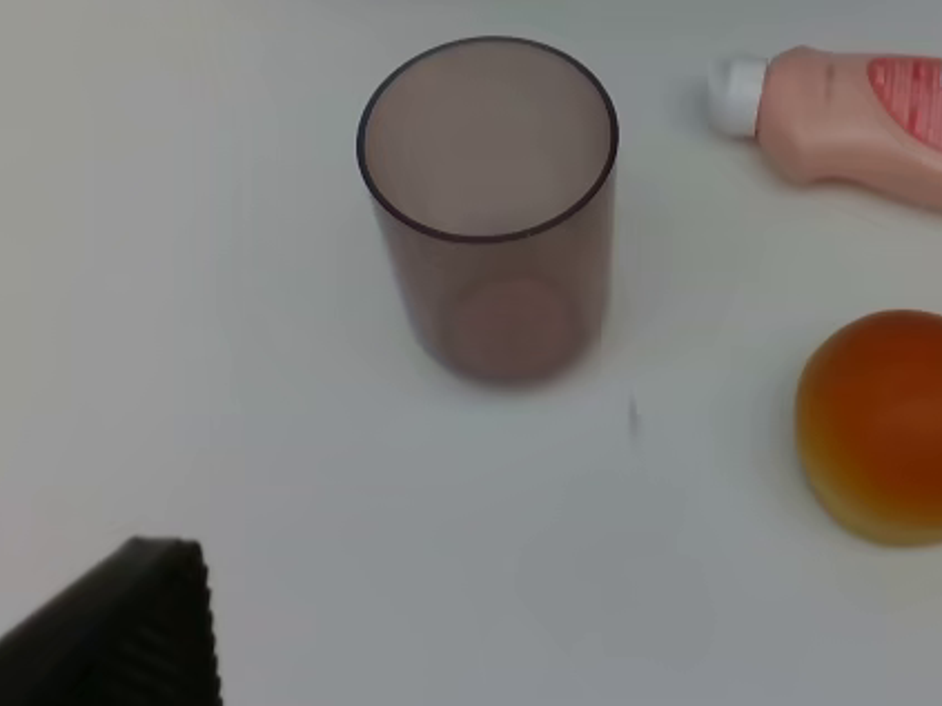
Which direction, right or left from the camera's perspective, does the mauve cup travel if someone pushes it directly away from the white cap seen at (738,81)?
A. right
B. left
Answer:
B. left
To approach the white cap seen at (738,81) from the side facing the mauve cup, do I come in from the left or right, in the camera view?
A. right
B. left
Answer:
B. left
